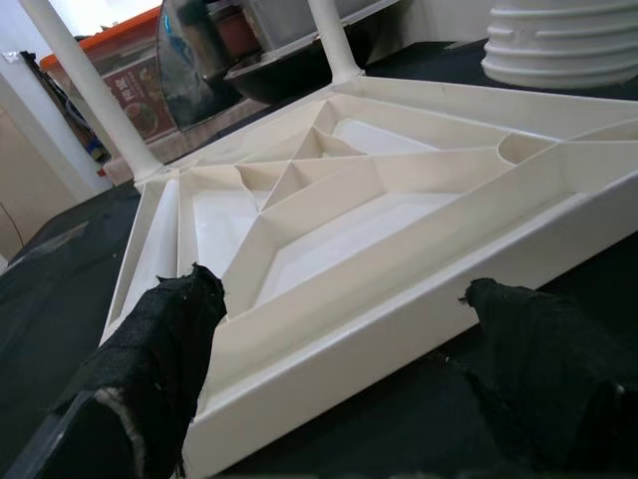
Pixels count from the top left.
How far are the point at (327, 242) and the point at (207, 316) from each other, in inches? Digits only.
7.4

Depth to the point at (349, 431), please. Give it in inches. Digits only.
6.4

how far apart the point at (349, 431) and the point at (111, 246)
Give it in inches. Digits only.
17.0

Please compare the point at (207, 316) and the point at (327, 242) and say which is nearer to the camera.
point at (207, 316)

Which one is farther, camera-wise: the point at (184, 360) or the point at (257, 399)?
point at (257, 399)

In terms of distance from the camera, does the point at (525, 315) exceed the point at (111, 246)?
nope

